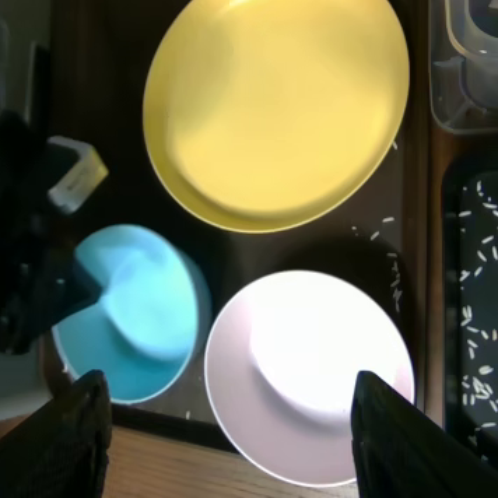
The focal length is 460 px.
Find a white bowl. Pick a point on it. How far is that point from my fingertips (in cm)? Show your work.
Where the fingertips would meet: pixel (224, 410), depth: about 9.5 cm
White bowl: pixel (302, 332), depth: about 29.8 cm
Ahead = object depth - fingertip depth = 29.8 - 9.5 = 20.3 cm
Right of the fingertips: about 5.1 cm
Down from the fingertips: about 2.3 cm
Straight-line distance = sqrt(ahead^2 + right^2 + down^2) = sqrt(20.3^2 + 5.1^2 + 2.3^2) = 21.1 cm
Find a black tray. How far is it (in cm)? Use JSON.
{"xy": [491, 164], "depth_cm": 25.9}
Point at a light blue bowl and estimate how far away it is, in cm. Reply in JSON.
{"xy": [134, 337], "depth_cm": 35.9}
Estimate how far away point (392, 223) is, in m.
0.282
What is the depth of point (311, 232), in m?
0.304
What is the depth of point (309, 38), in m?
0.308
